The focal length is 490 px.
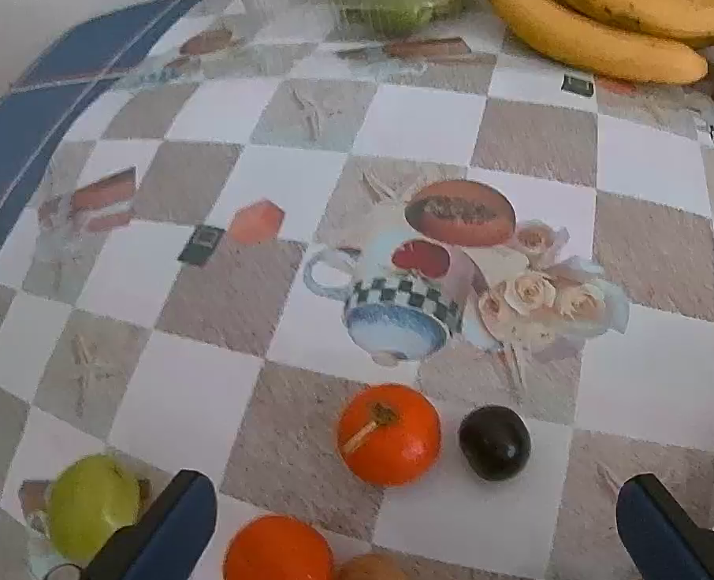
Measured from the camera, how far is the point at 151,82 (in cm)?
35.1

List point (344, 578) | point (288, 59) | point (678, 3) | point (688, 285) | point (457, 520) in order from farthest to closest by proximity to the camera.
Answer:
point (288, 59) > point (678, 3) > point (688, 285) > point (457, 520) > point (344, 578)

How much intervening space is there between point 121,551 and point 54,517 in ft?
0.406

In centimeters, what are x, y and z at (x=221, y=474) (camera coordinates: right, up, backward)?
(-5.9, -7.6, -18.8)

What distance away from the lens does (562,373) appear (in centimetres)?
18.4

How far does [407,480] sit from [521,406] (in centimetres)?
5.6

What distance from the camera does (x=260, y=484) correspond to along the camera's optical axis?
0.601 feet

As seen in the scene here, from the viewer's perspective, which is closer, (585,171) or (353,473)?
(353,473)

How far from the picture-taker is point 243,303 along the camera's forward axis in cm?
22.8

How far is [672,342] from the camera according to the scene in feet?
0.589

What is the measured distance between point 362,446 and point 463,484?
46mm

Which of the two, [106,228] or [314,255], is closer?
[314,255]

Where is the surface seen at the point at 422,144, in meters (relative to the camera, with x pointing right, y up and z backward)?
(0.035, 0.081, -0.259)

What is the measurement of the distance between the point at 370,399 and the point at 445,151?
0.494 ft

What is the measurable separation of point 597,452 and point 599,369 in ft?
0.116

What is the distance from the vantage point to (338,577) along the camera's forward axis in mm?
146

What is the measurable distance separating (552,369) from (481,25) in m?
0.276

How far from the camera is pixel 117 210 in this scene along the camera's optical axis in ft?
0.921

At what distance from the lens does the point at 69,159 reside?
1.045 ft

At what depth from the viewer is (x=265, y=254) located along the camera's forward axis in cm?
24.1

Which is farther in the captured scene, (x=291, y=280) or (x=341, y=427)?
(x=291, y=280)

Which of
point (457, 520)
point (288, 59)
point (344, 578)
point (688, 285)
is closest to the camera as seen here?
point (344, 578)

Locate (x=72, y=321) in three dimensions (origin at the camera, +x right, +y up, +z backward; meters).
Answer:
(-0.165, -0.015, -0.246)
